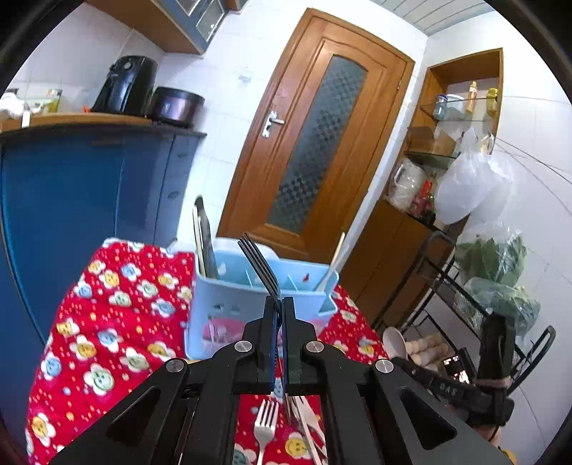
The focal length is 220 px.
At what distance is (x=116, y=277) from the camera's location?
11.75 inches

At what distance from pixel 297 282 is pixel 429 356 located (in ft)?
1.494

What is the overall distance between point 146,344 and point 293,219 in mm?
1329

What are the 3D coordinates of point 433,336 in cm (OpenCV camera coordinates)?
(46.3, 27.8, 51.2)

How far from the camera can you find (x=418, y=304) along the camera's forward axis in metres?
0.750

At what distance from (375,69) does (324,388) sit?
1.696 meters

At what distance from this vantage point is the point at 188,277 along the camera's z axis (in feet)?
1.274

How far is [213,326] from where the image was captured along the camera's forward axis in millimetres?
220

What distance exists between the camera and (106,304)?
0.240 meters

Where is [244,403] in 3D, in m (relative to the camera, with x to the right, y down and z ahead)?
(-0.043, 0.185, 0.208)

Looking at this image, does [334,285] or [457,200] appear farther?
[457,200]

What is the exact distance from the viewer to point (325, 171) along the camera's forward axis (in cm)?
136.6

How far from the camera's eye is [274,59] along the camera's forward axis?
102.5 centimetres

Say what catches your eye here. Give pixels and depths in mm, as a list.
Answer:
- wooden door (321,142): 1284 mm
- dark fork (259,264): 125 mm
- black air fryer (127,85): 523 mm
- silver fork (265,425): 186 mm
- dark pot (177,106): 872 mm
- pale blue utensil box (232,307): 215 mm

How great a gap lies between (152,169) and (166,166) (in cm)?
14.5

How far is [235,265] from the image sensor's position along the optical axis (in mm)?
264

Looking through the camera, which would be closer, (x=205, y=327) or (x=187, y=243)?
(x=205, y=327)

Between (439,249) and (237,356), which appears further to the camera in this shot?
(439,249)
